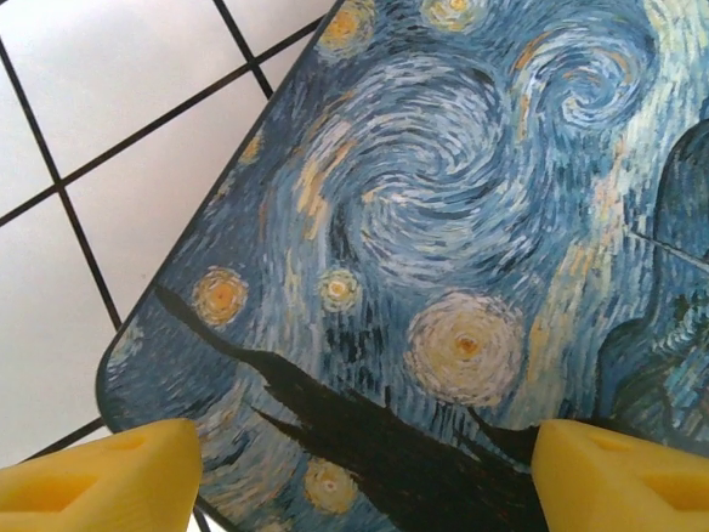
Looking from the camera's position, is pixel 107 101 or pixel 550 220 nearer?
pixel 550 220

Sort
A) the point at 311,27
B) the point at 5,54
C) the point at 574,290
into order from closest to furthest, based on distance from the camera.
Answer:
the point at 574,290
the point at 311,27
the point at 5,54

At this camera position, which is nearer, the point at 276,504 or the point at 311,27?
the point at 276,504

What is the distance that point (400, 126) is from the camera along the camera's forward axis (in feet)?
0.37

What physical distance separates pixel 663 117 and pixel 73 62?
233 mm

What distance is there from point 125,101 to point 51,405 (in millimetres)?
131

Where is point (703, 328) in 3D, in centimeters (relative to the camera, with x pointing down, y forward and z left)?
(1.2, 9.1, -6.8)

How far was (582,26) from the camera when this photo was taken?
0.350 ft

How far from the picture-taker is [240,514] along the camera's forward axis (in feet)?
0.35

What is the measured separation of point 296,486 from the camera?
0.10 meters

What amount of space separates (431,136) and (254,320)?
6.0 centimetres

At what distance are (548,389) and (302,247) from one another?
62 millimetres

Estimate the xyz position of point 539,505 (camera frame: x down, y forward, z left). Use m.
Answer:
(0.048, 0.095, -0.037)

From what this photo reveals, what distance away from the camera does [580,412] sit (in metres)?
0.10

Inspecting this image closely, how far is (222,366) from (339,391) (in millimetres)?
29

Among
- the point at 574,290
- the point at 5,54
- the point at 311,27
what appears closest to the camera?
the point at 574,290

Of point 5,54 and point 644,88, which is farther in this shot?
point 5,54

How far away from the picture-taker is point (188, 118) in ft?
0.66

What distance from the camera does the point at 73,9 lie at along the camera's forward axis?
22.1cm

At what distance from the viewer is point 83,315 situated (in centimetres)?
19.9

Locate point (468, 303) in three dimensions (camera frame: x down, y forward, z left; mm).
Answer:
(8, 104, -25)

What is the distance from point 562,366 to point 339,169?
6.6 centimetres

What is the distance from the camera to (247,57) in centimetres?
20.1
